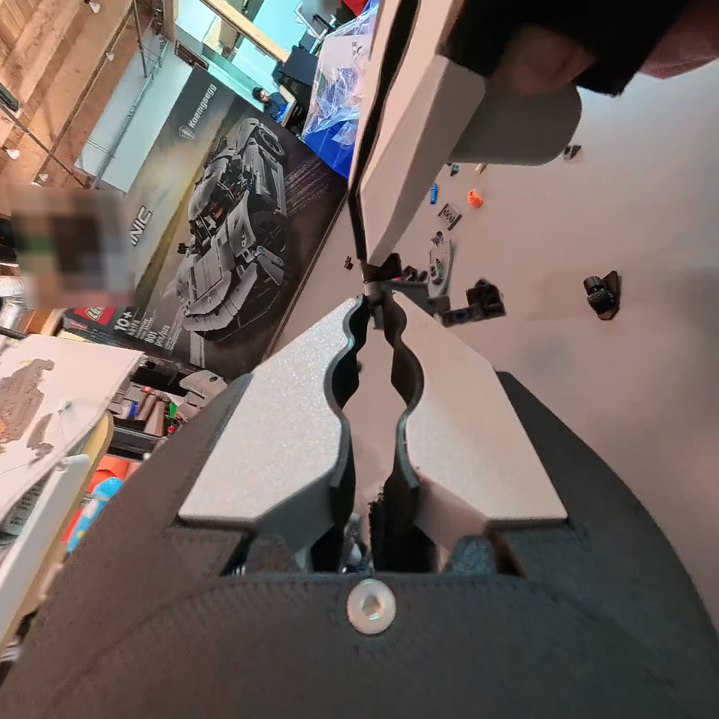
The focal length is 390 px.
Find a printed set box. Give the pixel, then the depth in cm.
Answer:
(222, 234), 57.1 cm

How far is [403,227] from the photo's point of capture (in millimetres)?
122

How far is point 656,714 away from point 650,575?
0.062 ft

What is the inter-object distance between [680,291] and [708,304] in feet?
0.04

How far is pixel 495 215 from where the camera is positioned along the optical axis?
26.8cm

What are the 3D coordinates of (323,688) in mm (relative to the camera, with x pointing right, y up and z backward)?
(-4, -36, -45)

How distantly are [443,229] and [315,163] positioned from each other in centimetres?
36.8

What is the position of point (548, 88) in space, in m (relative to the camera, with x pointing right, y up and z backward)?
(0.050, 0.072, -0.096)

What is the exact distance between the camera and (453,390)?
0.09 metres

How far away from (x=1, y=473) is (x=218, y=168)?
44.2 centimetres

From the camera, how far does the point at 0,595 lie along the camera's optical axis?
38.1 cm

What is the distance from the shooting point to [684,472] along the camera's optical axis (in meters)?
0.13

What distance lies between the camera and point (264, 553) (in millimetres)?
61

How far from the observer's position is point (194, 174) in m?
0.54

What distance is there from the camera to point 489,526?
0.207 ft
